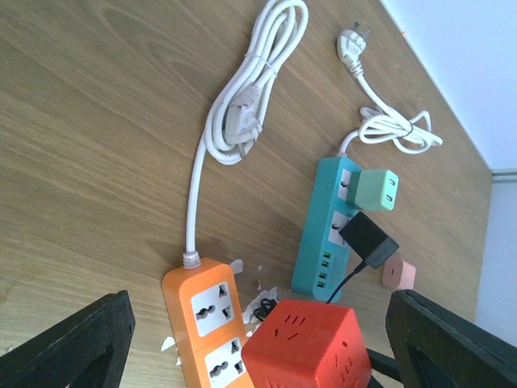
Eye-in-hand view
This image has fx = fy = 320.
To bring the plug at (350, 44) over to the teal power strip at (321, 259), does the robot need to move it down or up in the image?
down
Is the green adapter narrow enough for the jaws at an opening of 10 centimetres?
yes
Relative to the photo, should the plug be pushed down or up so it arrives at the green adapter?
down
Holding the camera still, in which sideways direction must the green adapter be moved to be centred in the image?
left
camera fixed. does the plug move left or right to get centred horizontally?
left
